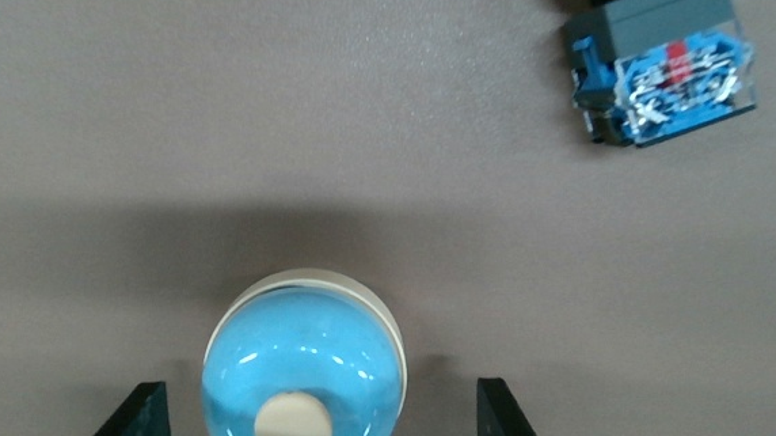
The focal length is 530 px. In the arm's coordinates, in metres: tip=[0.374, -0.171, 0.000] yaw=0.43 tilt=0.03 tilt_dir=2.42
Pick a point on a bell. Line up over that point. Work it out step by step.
Bell: at (303, 394)
Going straight down, the gripper lands at: (322, 390)
Error right in the image ≈ -0.003 m
Error up in the image ≈ 0.013 m
Image right, in the arm's axes = (cos(yaw), sin(yaw)) = (cos(0.43), sin(0.43)) = (0.909, 0.417)
Image up, in the arm's axes = (-sin(yaw), cos(yaw)) = (-0.417, 0.909)
Move = error right × image right + error up × image up = -0.003 × (0.909, 0.417) + 0.013 × (-0.417, 0.909) = (-0.008, 0.011) m
Goal = tip + move = (0.374, -0.171) + (-0.008, 0.011) = (0.366, -0.160) m
Distance to move = √((-0.008)² + 0.011²) = 0.014 m
Lined up before moving (within 0.02 m)? 0.014 < 0.02, so yes
